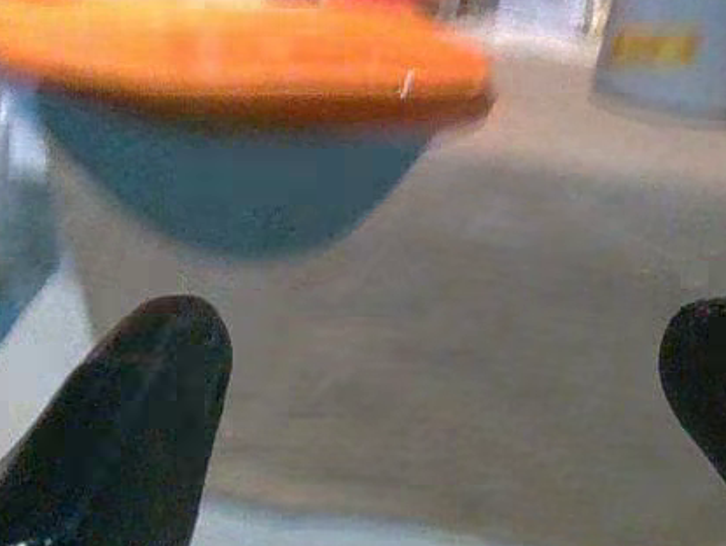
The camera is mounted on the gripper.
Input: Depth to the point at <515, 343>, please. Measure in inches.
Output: roughly 11.6 in
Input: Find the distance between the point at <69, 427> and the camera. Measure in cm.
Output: roughly 6.7 cm
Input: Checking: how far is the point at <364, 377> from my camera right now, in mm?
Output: roughly 317 mm
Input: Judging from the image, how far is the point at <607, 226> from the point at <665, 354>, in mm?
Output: roughly 171 mm
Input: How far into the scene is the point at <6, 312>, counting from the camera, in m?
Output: roughly 0.343 m
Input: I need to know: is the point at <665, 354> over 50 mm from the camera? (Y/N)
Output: Y
